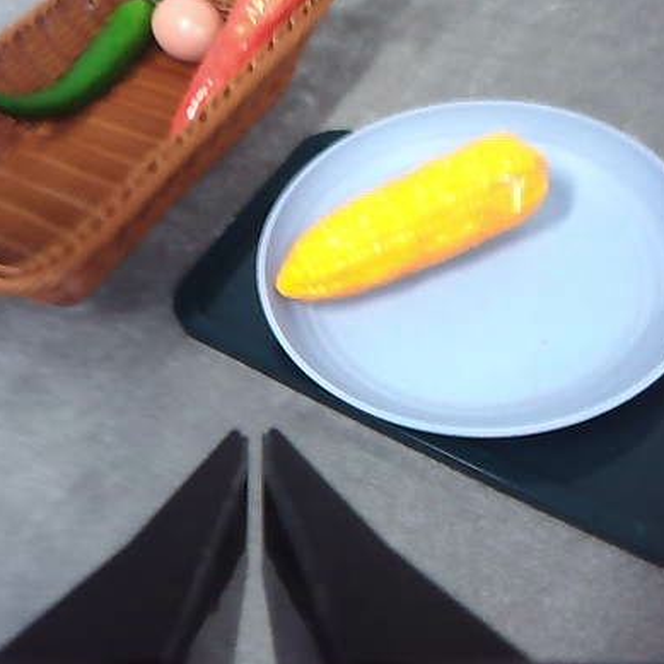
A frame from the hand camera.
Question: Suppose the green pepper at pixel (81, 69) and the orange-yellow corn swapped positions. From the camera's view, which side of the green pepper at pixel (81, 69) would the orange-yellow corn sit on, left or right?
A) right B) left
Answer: B

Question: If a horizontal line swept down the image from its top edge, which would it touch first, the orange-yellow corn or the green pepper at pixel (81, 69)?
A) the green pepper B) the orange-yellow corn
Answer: A

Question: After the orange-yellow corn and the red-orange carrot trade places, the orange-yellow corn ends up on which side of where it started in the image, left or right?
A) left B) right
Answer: A

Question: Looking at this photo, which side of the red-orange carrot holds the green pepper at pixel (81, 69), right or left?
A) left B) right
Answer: A

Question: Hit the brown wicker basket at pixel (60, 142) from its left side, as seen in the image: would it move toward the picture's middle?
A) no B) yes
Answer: B

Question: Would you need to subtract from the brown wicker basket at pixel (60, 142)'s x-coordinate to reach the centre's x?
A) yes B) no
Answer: B

